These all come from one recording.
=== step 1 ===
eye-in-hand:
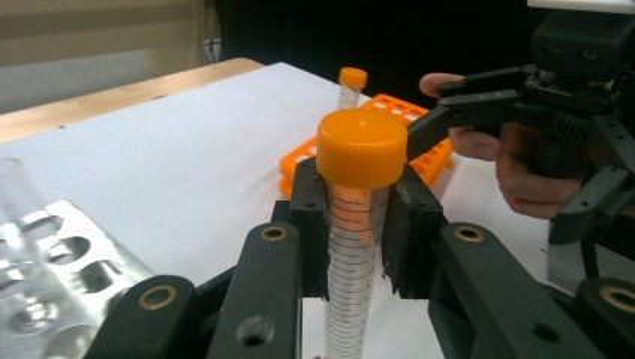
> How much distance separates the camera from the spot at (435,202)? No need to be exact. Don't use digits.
eight centimetres
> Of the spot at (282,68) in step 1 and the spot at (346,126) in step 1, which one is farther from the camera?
the spot at (282,68) in step 1
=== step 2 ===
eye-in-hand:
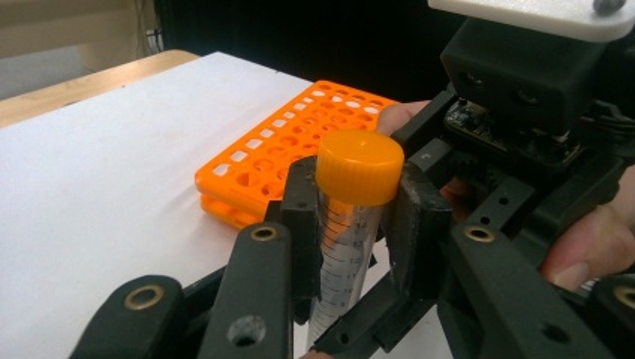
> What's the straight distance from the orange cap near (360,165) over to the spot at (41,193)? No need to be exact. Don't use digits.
thirty-one centimetres
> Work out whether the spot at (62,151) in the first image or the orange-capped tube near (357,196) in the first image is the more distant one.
the spot at (62,151) in the first image
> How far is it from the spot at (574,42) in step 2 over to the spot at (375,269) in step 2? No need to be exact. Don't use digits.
twenty centimetres
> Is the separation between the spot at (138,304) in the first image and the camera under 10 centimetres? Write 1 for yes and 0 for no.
1
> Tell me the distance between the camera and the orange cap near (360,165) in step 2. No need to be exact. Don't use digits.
eight centimetres
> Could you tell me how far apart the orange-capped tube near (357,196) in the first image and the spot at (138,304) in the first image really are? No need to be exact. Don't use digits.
six centimetres
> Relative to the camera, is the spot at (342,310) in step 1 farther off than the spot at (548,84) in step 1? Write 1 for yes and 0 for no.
0
